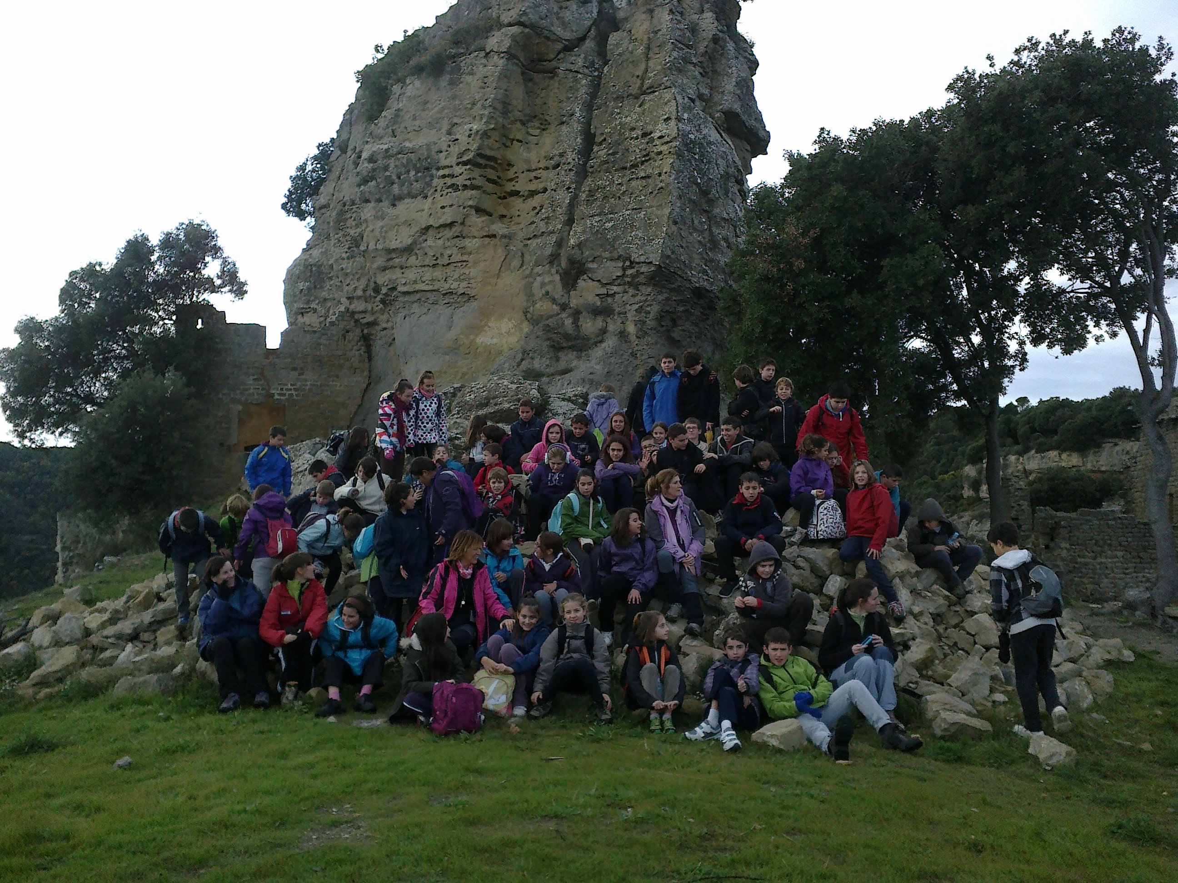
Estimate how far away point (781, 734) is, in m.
6.973
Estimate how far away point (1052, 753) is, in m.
7.090
